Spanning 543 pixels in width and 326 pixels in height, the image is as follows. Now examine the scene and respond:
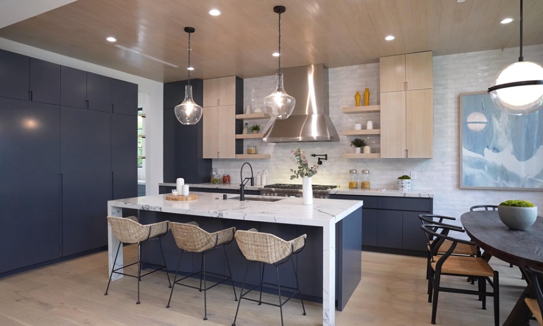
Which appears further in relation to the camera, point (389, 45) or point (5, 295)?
point (389, 45)

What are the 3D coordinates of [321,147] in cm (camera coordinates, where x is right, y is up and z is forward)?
(85, 26, 575)

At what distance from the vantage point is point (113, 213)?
3828 millimetres

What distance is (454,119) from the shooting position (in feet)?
16.0

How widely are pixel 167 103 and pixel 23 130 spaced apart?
2.85m

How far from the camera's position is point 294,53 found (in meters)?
4.86

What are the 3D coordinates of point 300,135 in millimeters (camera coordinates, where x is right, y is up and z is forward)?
(461, 443, 5332)

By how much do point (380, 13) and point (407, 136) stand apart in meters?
1.94

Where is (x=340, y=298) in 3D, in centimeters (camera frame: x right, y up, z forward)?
(60, -119, 296)

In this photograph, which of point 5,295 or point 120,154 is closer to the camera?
point 5,295

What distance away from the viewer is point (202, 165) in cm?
641

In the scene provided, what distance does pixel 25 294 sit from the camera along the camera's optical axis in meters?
3.38

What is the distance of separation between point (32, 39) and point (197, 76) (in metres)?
2.50

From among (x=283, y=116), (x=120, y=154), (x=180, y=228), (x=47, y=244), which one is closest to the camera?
(x=180, y=228)

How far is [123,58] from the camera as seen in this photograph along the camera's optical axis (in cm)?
509

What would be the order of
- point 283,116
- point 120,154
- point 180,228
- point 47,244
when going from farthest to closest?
point 120,154
point 47,244
point 283,116
point 180,228

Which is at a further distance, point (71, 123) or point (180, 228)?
point (71, 123)

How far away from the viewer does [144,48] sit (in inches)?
182

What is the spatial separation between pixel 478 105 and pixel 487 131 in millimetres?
381

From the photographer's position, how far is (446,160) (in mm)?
4938

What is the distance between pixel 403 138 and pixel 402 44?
129 cm

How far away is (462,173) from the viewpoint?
15.7 ft

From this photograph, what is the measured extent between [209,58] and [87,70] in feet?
6.50
